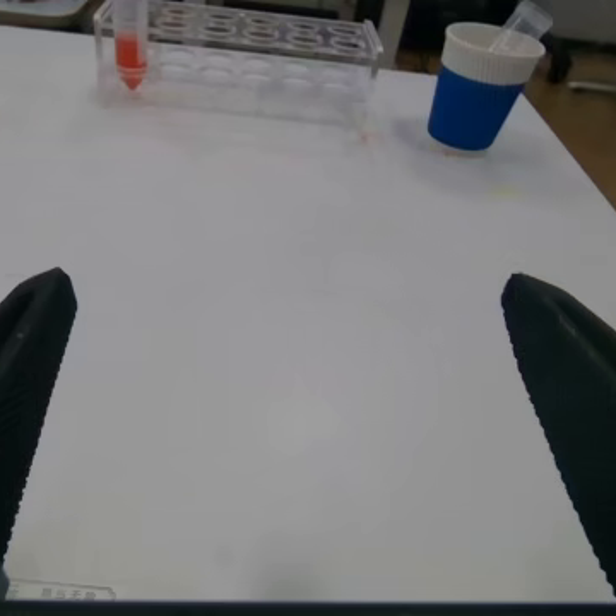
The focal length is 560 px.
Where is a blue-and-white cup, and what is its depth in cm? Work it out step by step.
Pixel: (485, 74)
Opposite edges: (436, 80), (517, 96)
Size in pixels = √((517 - 436)² + (96 - 80)²) = 83 px
Physical size ≈ 6.5 cm
Depth = focal length × physical size / size in pixels = 560 × 6.5 / 83 = 43.9 cm
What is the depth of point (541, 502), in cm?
25.6
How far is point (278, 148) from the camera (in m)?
0.472
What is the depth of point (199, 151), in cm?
45.5
